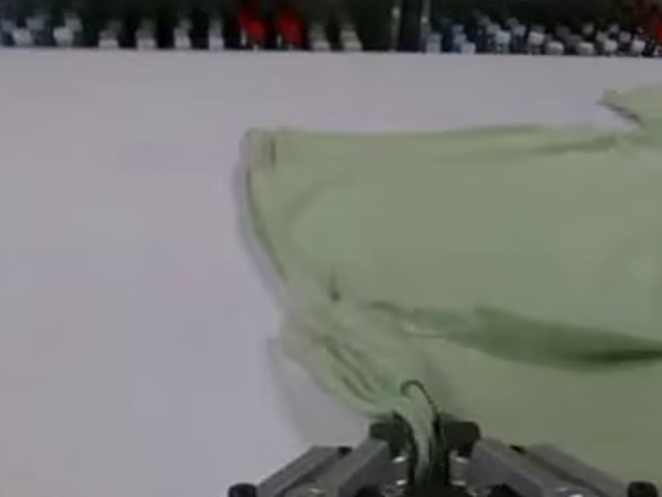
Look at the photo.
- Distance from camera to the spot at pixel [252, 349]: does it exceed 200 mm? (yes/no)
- Yes
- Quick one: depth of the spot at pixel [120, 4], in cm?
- Approximately 145.2 cm
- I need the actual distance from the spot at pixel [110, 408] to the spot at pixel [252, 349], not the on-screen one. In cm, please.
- Approximately 6.8 cm
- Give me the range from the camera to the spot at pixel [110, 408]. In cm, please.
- Approximately 27.2 cm
